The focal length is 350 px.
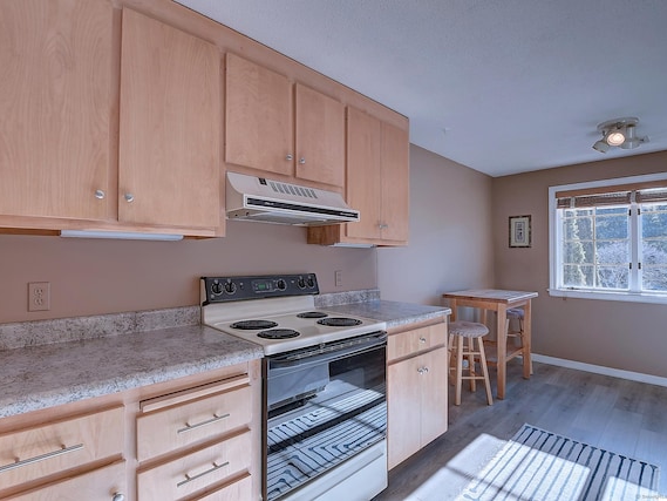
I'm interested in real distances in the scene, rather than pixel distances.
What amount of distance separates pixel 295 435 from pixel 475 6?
2006mm

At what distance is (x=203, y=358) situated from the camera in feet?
4.15

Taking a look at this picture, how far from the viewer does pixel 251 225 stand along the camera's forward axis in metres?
2.12

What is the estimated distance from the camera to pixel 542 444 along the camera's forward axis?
2.53 meters

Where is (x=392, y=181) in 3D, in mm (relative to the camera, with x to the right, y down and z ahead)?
(424, -503, 2594)

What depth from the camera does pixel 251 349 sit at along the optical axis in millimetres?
1397

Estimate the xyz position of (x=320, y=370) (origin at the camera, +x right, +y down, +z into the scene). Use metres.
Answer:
(-0.06, 0.55, 1.63)

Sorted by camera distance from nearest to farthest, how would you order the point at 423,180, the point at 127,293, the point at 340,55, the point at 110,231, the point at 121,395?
the point at 121,395
the point at 110,231
the point at 127,293
the point at 340,55
the point at 423,180

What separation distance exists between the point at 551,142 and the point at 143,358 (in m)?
3.74

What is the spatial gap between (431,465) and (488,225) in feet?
10.8

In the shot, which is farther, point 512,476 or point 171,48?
point 512,476

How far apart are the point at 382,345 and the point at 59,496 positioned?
4.68ft

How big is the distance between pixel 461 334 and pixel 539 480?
117cm

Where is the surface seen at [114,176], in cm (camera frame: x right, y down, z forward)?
(-85, -29, 135)

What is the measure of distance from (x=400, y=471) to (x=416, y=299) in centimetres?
159

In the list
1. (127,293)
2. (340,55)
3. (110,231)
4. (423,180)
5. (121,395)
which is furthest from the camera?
(423,180)

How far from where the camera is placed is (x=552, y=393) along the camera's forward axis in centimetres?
343

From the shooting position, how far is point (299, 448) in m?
1.55

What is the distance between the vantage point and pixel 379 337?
1.92 metres

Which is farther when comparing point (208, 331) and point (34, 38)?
point (208, 331)

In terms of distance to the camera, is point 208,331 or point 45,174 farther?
point 208,331

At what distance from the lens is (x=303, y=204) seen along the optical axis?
182 cm

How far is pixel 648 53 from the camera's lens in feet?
6.24
